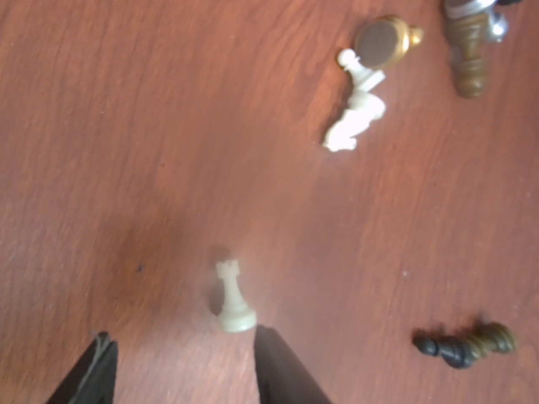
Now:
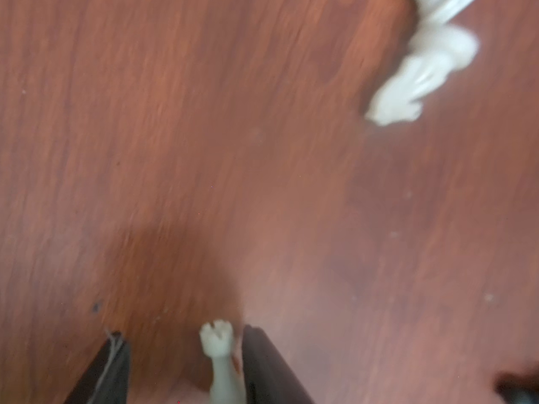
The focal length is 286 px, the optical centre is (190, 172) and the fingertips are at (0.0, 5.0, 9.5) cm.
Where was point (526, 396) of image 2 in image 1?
[432, 343]
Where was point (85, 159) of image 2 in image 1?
[140, 160]
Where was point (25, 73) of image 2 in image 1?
[104, 100]
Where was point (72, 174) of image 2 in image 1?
[131, 170]
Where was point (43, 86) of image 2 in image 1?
[115, 109]
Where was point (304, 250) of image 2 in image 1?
[284, 233]
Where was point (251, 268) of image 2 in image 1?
[249, 244]
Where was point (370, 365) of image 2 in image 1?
[329, 321]
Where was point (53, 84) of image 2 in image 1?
[122, 109]
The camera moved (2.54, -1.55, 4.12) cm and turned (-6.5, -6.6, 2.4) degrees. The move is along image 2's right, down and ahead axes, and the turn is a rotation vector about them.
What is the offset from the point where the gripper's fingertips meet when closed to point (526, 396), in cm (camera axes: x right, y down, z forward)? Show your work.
Same point in image 1: (432, 343)
Lens distortion: small
Without the rotation = (432, 343) rotated by (6.5, 6.6, -2.4) degrees = (484, 306)
Disparity in y = 306 − 396 = -90 px
Pixels from centre = 306 − 172 = 134 px
Depth = (focal length × move down − pixels from centre × move ahead) ÷ disparity = (286 × (-1.55) − 134 × 4.12) ÷ (-90) = (-443.3 − 552.08) ÷ (-90) = -995.38 ÷ (-90) = 11.1 cm
Right of the camera ≈ 13.2 cm
Down from the camera ≈ 8.2 cm
Offset = (right, down, depth) − fingertips = (13.2, 8.2, 11.1) − (0.0, 5.0, 9.5) = (13.2, 3.2, 1.6) cm
If I closed now, would that point be between the fingertips? no
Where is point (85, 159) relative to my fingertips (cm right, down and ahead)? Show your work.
Same point in image 1: (140, 160)
Lens distortion: small
Without the rotation = (140, 160) rotated by (6.5, 6.6, -2.4) degrees = (172, 129)
Disparity in x = 172 − 85 = 87 px
Pixels from centre = 172 − 190 = -18 px
Depth = (focal length × move right − pixels from centre × move ahead) ÷ disparity = (286 × 2.54 − (-18) × 4.12) ÷ 87 = (726.44 − (-74.16)) ÷ 87 = 800.6 ÷ 87 = 9.2 cm
Right of the camera = (x − centre x) × depth ÷ focal length = (85 − 190) × 9.2 ÷ 286 = -3.4 cm
Down from the camera = (y − centre y) × depth ÷ focal length = (159 − 172) × 9.2 ÷ 286 = -0.4 cm
Offset = (right, down, depth) − fingertips = (-3.4, -0.4, 9.2) − (0.0, 5.0, 9.5) = (-3.4, -5.4, -0.3) cm
If I closed now, would that point be between the fingertips? no
